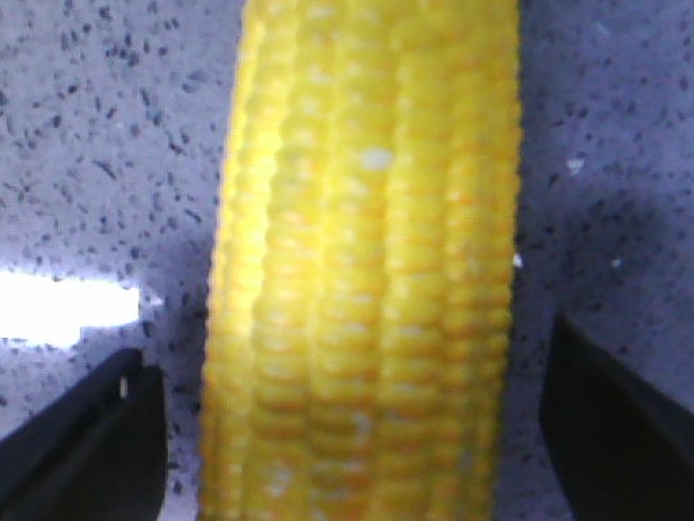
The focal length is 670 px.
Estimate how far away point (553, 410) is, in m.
0.112
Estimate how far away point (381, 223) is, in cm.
8.7
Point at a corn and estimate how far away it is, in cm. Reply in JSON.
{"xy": [363, 262], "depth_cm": 8.6}
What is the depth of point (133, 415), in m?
0.102
